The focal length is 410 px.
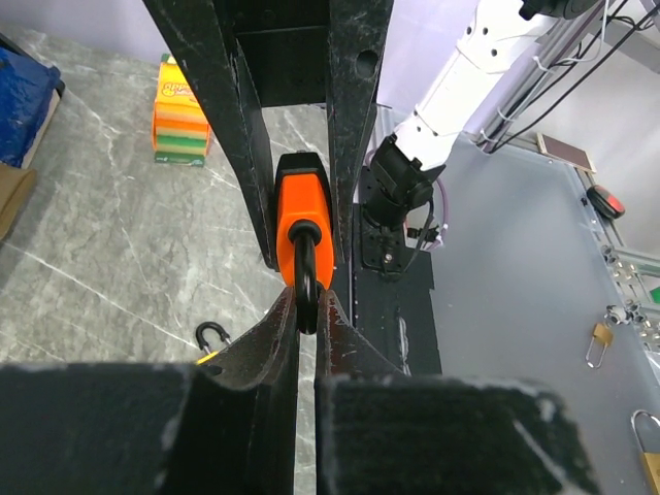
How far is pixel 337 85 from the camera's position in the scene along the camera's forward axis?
0.428ft

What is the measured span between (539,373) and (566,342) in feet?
0.282

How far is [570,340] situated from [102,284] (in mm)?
652

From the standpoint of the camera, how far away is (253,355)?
0.086 meters

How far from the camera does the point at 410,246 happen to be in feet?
2.038

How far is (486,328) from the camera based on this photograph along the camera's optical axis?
22.62 inches

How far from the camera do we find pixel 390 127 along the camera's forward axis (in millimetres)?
772

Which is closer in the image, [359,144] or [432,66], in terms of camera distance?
[359,144]

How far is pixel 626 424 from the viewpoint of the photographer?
556 millimetres

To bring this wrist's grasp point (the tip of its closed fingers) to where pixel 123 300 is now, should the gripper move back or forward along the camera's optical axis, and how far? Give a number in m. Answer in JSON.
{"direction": "forward", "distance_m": 0.300}

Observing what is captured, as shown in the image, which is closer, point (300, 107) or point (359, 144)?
point (359, 144)

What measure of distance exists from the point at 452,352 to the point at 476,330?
5.9 centimetres

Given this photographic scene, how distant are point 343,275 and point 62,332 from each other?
333 millimetres

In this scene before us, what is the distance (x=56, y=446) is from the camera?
0.031 metres

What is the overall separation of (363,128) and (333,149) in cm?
1.3

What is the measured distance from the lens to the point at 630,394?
58.8 cm

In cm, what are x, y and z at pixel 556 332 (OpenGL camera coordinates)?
(34.7, -12.6, -61.1)

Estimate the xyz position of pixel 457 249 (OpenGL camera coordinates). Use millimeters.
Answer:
(205, 2, -644)

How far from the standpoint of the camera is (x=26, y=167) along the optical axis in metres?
0.485

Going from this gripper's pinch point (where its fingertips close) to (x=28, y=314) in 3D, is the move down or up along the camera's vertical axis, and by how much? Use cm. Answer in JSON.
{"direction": "down", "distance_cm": 4.8}

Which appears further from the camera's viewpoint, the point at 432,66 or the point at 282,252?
the point at 432,66

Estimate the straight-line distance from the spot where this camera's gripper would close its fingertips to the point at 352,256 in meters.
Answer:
0.435

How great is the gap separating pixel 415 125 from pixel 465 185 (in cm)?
30.2

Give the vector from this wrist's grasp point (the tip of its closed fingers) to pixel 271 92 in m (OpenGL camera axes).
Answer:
(-0.019, 0.086, -0.026)

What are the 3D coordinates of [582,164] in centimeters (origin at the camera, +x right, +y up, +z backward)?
(58.4, 19.7, -92.1)

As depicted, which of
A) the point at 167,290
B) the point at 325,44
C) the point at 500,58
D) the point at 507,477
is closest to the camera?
the point at 507,477

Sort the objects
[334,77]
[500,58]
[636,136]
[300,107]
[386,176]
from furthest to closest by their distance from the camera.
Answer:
[636,136], [300,107], [386,176], [500,58], [334,77]
